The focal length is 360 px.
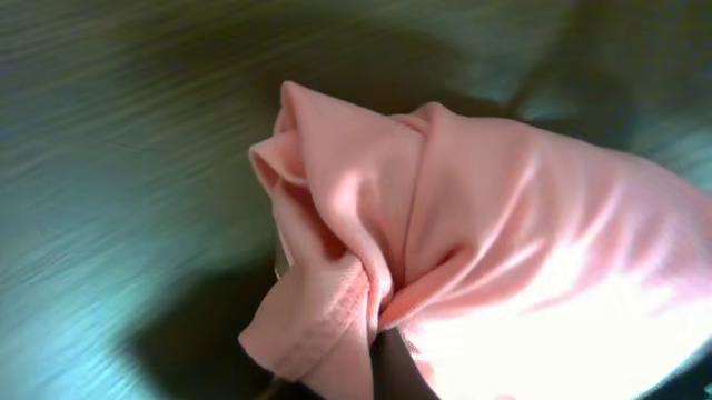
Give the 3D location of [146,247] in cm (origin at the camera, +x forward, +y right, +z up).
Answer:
(8.9, -5.3, -1.1)

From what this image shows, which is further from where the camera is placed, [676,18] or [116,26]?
[676,18]

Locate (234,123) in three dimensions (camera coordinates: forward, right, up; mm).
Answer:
(83, -28, 18)

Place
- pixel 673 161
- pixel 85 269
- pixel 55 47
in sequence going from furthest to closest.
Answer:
pixel 673 161, pixel 85 269, pixel 55 47

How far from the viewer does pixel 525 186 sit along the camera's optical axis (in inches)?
4.03

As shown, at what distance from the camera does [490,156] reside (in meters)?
0.100

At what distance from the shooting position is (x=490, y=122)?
0.104 meters

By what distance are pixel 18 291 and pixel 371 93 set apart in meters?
0.096

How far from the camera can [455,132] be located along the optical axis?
3.87 inches

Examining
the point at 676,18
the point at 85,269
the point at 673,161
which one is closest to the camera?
the point at 85,269

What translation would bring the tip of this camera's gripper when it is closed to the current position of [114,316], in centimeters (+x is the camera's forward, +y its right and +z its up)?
(0.0, -6.4, 0.3)

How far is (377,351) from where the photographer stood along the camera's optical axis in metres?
0.070

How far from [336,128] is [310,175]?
0.043 feet

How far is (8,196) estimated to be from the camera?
0.240 feet

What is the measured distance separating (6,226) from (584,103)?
16.3 cm

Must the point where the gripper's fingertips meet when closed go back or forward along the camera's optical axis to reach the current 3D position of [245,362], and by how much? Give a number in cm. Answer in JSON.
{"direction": "forward", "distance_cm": 2.7}

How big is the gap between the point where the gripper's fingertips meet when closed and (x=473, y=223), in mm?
42

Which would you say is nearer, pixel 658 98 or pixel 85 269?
pixel 85 269

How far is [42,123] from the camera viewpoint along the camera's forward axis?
69mm

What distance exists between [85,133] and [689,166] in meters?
0.231

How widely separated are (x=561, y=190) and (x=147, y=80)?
0.111 metres

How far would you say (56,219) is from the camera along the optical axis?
7.9 cm

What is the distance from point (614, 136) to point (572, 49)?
0.158 feet

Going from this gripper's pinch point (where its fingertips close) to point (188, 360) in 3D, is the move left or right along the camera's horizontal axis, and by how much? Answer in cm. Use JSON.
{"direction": "left", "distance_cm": 5.2}

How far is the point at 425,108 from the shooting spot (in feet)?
0.324

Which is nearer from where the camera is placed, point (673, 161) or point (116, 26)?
point (116, 26)

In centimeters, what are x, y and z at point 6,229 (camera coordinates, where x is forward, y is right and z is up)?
(7.6, -7.5, -0.6)
